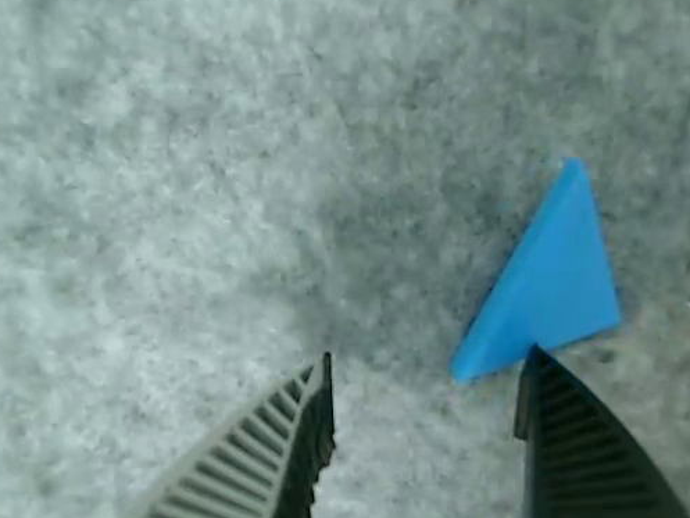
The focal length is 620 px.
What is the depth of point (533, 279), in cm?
11.8
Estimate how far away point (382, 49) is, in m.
0.113
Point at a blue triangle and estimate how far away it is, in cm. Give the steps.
Pixel: (551, 297)
Edge pixels: (508, 264), (615, 326)
Span in pixels = sqrt((615 - 508)^2 + (326 - 264)^2) = 124 px
Actual span: about 2.5 cm
Distance = focal length * actual span / span in pixels = 620 * 2.5 / 124 = 12.5 cm
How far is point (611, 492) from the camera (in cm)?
8.6
